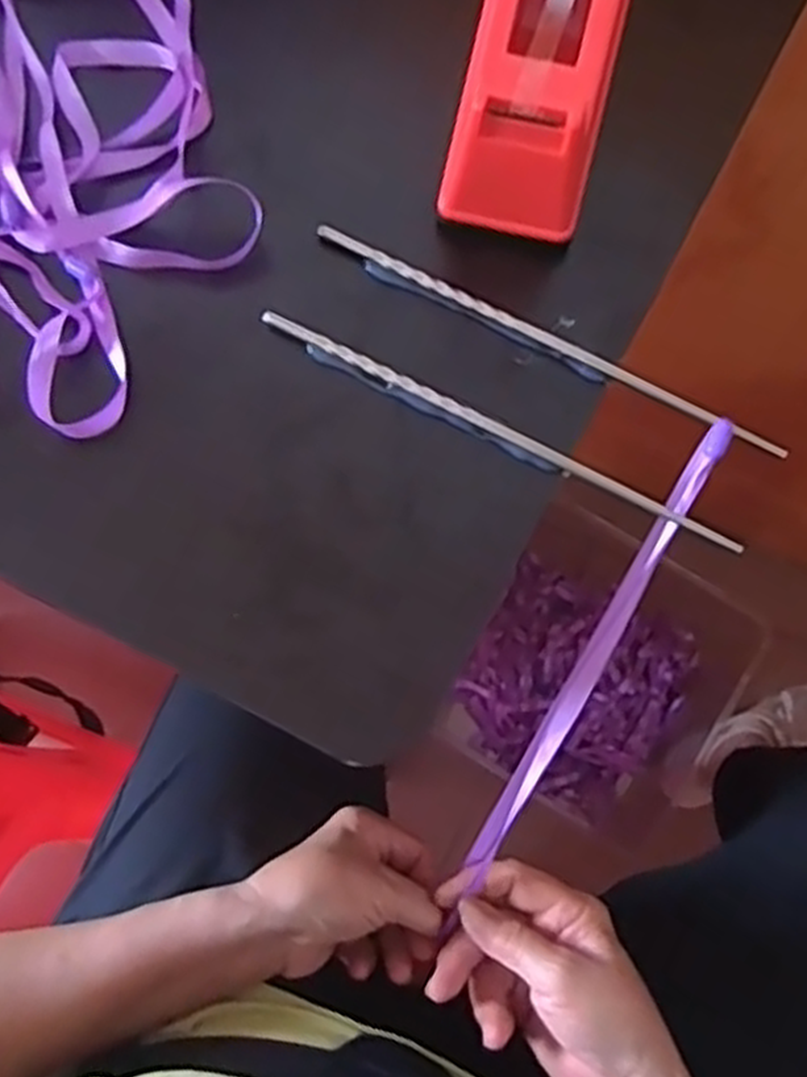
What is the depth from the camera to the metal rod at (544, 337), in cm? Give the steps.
Edges: (317, 228), (776, 458)
True size across the line of sight ≈ 22.3 cm
Size in the image = √((776 − 317)² + (458 − 228)²) = 513 px
Focal length ≈ 940 px
Distance from the camera = focal length × true size / size in the image = 940 × 22.3 / 513 = 40.9 cm
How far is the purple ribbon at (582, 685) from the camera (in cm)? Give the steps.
Edges: (728, 422), (466, 889)
True size across the line of sight ≈ 24.7 cm
Size in the image = √((728 − 466)² + (889 − 422)²) = 535 px
Distance from the camera = focal length × true size / size in the image = 940 × 24.7 / 535 = 43.4 cm
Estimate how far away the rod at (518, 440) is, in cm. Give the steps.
Edges: (262, 319), (734, 553)
True size across the line of sight ≈ 22.3 cm
Size in the image = √((734 − 262)² + (553 − 319)²) = 527 px
Distance from the camera = focal length × true size / size in the image = 940 × 22.3 / 527 = 39.8 cm
